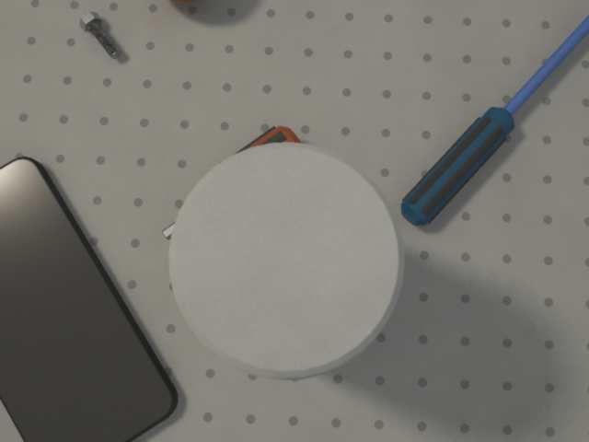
If I'm looking through this camera, how far away is the screwdriver seen at (477,145)?
A: 0.180 m B: 0.108 m C: 0.298 m D: 0.065 m
C
If you measured from the camera, would the bolt seen at (98,32) or the jar seen at (286,261) be closer?
A: the jar B: the bolt
A
Looking at this photo, what's the depth of the point at (303,131)?
A: 0.567 m B: 0.315 m
B
